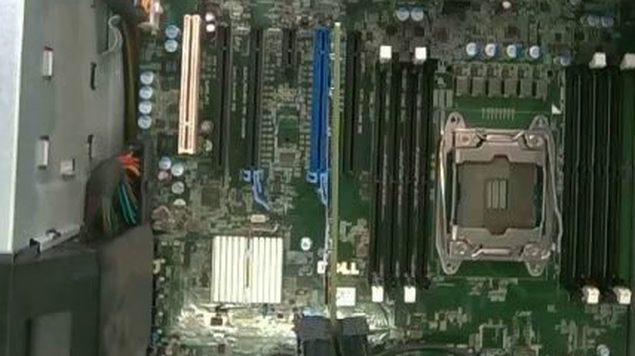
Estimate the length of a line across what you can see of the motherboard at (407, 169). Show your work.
True size ≈ 31.2 cm
Edge pixels: (144, 165), (629, 174)
Apparent size = √((629 - 144)² + (174 - 165)²) = 485 px
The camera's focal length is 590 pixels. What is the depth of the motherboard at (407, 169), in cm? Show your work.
Depth = focal length × true size / apparent size = 590 × 31.2 / 485 = 38.0 cm
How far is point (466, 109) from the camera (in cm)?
37.8
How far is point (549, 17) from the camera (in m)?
0.382
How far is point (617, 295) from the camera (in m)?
0.363
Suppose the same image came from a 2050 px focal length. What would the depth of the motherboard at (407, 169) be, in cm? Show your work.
Depth = focal length × true size / apparent size = 2050 × 31.2 / 485 = 131.9 cm
